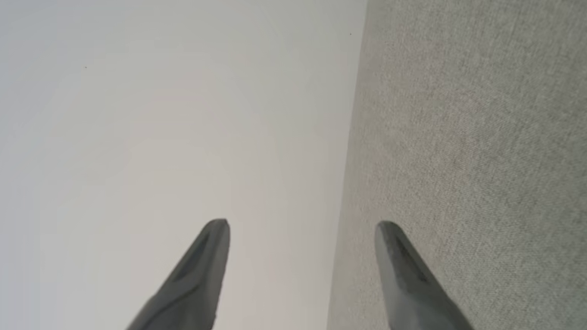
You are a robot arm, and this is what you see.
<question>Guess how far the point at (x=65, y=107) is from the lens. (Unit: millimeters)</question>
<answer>574 mm</answer>
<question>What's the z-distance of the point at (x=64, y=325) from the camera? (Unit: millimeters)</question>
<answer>774 mm</answer>
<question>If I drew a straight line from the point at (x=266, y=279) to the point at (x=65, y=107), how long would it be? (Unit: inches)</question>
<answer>18.1 in</answer>
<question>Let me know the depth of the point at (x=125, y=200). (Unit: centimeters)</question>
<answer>65.2 cm</answer>
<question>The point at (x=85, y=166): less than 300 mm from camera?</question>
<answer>No</answer>
